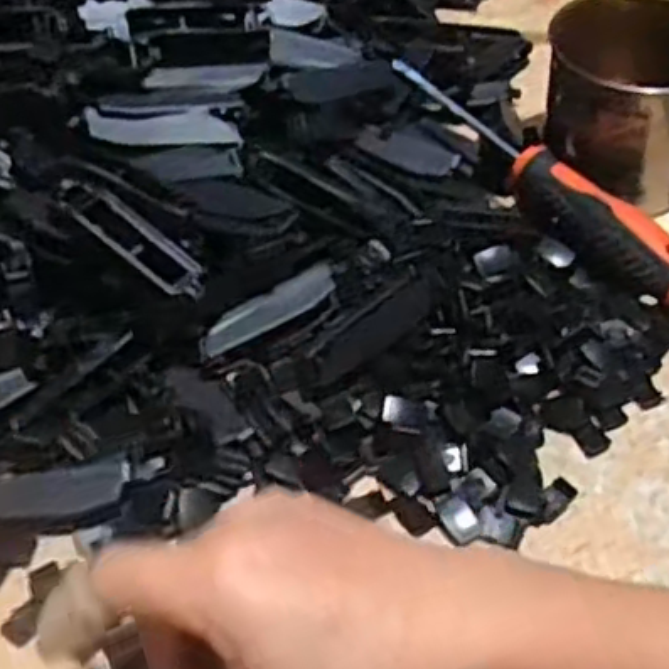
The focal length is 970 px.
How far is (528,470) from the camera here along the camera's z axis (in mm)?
413

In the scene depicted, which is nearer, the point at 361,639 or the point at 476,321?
the point at 361,639

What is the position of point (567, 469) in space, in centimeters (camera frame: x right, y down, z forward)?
(10.1, 5.8, 41.7)

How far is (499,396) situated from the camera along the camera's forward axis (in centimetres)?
42.9

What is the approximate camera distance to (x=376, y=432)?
1.404 feet

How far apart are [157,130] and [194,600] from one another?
0.235 metres

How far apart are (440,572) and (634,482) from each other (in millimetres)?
141

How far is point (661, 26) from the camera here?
473mm

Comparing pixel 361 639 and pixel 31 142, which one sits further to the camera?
pixel 31 142

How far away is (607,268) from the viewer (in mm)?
462

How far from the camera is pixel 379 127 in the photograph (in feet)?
1.724

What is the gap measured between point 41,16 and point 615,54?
10.67 inches

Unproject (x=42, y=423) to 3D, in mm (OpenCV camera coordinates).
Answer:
(-119, 36, 432)

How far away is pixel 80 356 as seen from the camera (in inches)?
17.63

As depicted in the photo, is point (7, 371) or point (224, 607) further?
point (7, 371)

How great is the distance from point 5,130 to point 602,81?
10.82 inches

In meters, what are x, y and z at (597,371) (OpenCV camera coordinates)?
(0.120, 0.017, 0.435)

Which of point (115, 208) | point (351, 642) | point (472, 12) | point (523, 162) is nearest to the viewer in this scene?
point (351, 642)

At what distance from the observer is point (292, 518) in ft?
1.031

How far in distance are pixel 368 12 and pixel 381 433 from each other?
0.884 feet

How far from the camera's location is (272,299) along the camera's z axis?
0.440 metres

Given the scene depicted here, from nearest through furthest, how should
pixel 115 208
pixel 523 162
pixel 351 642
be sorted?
pixel 351 642, pixel 115 208, pixel 523 162

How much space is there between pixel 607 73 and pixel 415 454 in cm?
21.5
